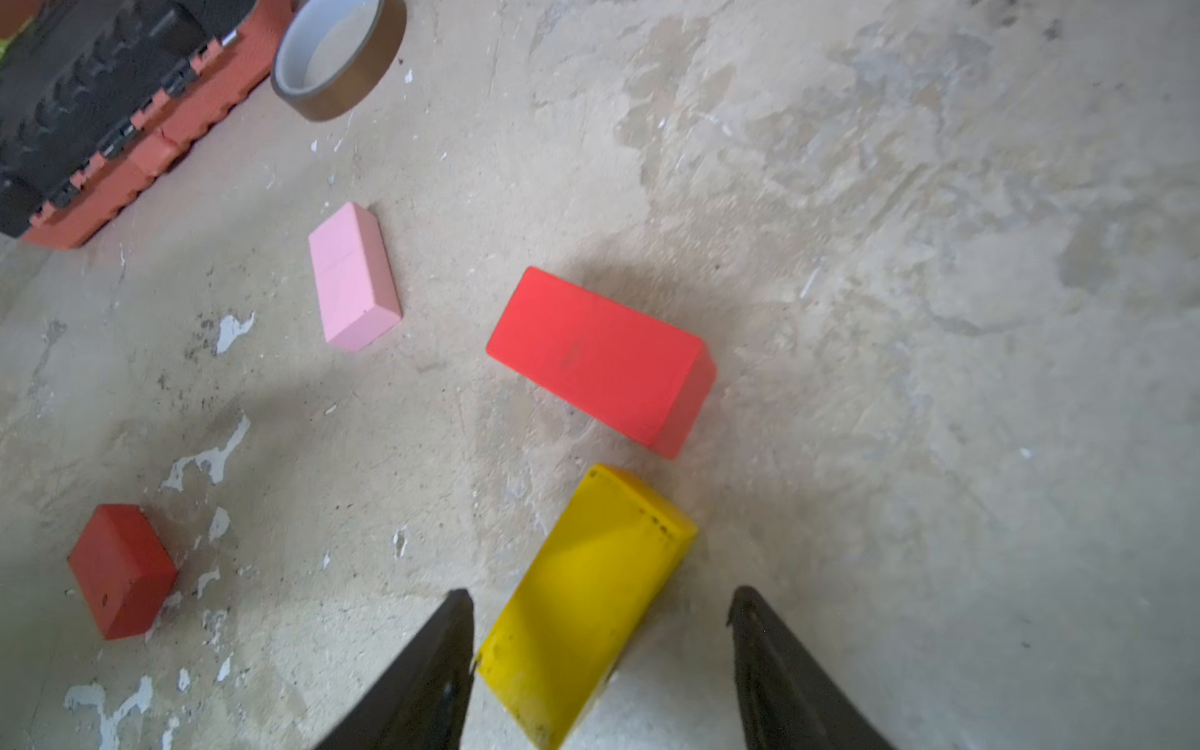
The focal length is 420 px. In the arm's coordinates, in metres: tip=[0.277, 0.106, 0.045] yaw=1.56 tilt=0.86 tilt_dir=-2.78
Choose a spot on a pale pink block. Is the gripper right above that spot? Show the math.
Pale pink block: at (356, 290)
Spot straight below the gripper: (602, 610)
Error right in the image: about -0.116 m
Error up in the image: about 0.108 m
Image right, in the arm's axes = (cos(yaw), sin(yaw)) = (cos(1.56), sin(1.56)) = (0.011, 1.000)
Image up, in the arm's axes = (-sin(yaw), cos(yaw)) = (-1.000, 0.011)
Move = error right * image right + error up * image up = -0.116 * (0.011, 1.000) + 0.108 * (-1.000, 0.011) = (-0.109, -0.115) m
New position = tip + move = (0.277, 0.106) + (-0.109, -0.115) = (0.168, -0.009) m
Length of the move = sqrt((-0.109)^2 + (-0.115)^2) = 0.158 m
Lined up (within 0.02 m)? 0.158 >= 0.02, so no
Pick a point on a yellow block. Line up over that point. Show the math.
Yellow block: at (614, 548)
Spot straight below the gripper: (602, 610)
Error right in the image: about 0.003 m
Error up in the image: about 0.013 m
Image right, in the arm's axes = (cos(yaw), sin(yaw)) = (cos(1.56), sin(1.56)) = (0.011, 1.000)
Image up, in the arm's axes = (-sin(yaw), cos(yaw)) = (-1.000, 0.011)
Move = error right * image right + error up * image up = 0.003 * (0.011, 1.000) + 0.013 * (-1.000, 0.011) = (-0.013, 0.003) m
New position = tip + move = (0.277, 0.106) + (-0.013, 0.003) = (0.264, 0.109) m
Length of the move = sqrt((-0.013)^2 + 0.003^2) = 0.013 m
Already lined up (within 0.02 m)? 0.013 < 0.02, so yes
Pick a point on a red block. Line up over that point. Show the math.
Red block: at (630, 368)
Spot straight below the gripper: (602, 610)
Error right in the image: about 0.009 m
Error up in the image: about 0.054 m
Image right, in the arm's axes = (cos(yaw), sin(yaw)) = (cos(1.56), sin(1.56)) = (0.011, 1.000)
Image up, in the arm's axes = (-sin(yaw), cos(yaw)) = (-1.000, 0.011)
Move = error right * image right + error up * image up = 0.009 * (0.011, 1.000) + 0.054 * (-1.000, 0.011) = (-0.054, 0.010) m
New position = tip + move = (0.277, 0.106) + (-0.054, 0.010) = (0.223, 0.116) m
Length of the move = sqrt((-0.054)^2 + 0.010^2) = 0.055 m
Already lined up (within 0.02 m)? 0.055 >= 0.02, so no
